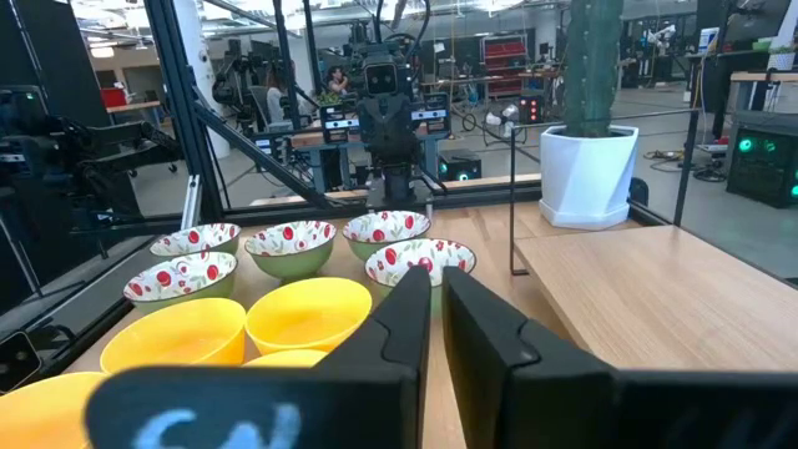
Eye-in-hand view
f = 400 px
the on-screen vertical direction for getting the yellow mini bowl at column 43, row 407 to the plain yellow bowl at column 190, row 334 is up
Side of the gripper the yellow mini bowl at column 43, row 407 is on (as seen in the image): left
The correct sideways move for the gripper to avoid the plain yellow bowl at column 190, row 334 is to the right.
